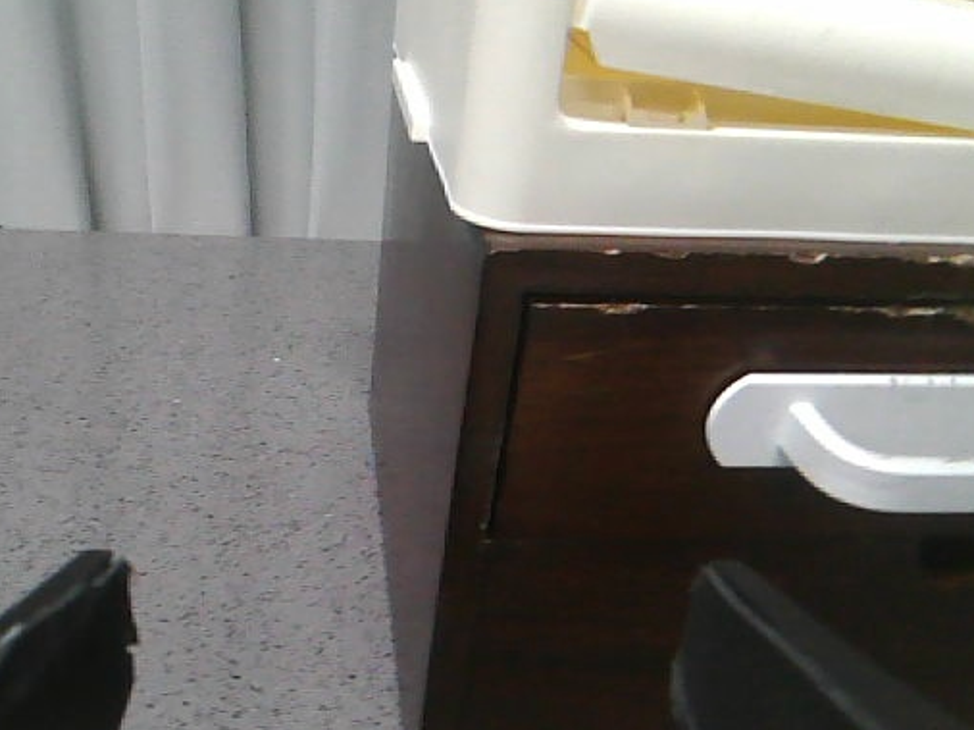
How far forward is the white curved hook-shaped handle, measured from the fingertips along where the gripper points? Around 14.4 centimetres forward.
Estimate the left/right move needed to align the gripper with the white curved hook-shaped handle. My estimate is 13.8 centimetres to the right.
